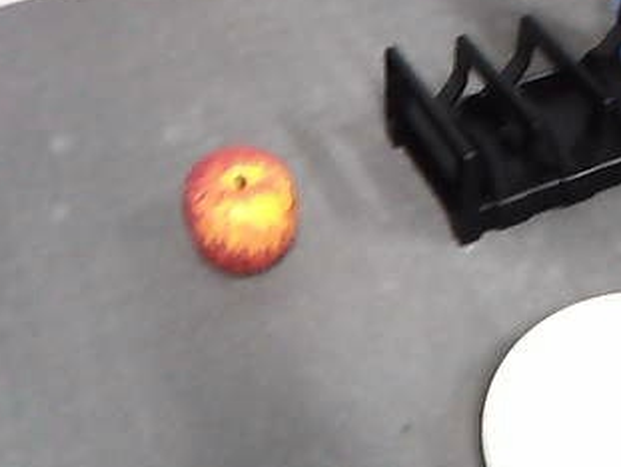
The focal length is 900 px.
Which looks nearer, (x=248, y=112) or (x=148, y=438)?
(x=148, y=438)

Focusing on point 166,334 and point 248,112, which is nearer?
point 166,334

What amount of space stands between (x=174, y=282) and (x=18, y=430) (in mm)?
131

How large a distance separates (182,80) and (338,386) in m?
0.31

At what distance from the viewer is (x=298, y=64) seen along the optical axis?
0.73m

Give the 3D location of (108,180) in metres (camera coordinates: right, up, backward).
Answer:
(-0.142, 0.036, -0.657)

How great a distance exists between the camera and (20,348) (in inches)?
22.11

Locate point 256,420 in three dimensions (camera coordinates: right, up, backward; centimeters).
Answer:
(-3.1, -10.7, -51.2)

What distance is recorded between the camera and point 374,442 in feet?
1.63

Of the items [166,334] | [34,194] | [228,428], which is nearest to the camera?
[228,428]

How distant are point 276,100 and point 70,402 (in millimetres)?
284

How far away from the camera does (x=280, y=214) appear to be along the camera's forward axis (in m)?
0.55

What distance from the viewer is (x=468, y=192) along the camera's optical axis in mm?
559

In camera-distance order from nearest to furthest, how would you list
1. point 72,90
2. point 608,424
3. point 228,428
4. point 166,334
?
1. point 608,424
2. point 228,428
3. point 166,334
4. point 72,90

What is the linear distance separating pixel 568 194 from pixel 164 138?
29.3cm

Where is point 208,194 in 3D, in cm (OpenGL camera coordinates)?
(-6.0, 2.3, -54.9)

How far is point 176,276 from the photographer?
0.59m

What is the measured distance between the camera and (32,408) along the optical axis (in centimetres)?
53.2

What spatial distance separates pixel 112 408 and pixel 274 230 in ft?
0.46

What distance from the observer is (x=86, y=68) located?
74.4 centimetres

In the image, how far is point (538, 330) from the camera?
0.51m

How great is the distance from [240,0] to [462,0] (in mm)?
185

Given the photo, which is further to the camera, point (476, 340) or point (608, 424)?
point (476, 340)
